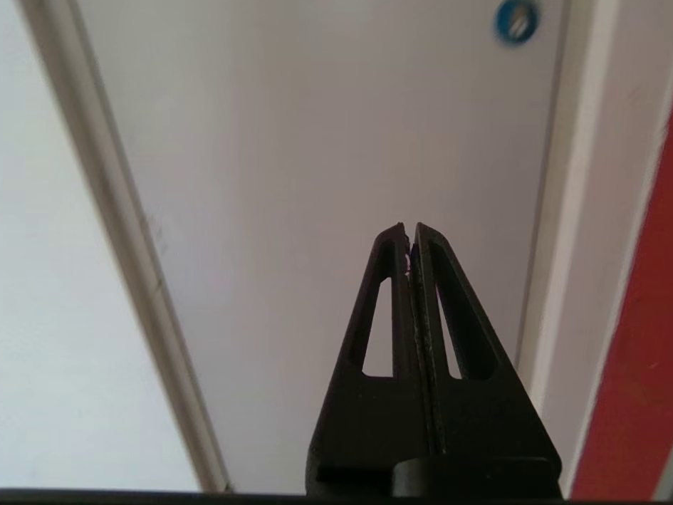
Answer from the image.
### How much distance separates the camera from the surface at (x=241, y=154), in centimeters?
55.2

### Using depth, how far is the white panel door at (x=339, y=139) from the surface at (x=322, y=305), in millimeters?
234

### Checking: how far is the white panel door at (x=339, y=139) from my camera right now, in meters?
0.548

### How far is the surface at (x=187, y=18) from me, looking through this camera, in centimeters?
48.3

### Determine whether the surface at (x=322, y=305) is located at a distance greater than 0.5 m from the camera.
Yes.

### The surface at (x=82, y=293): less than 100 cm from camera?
Yes.

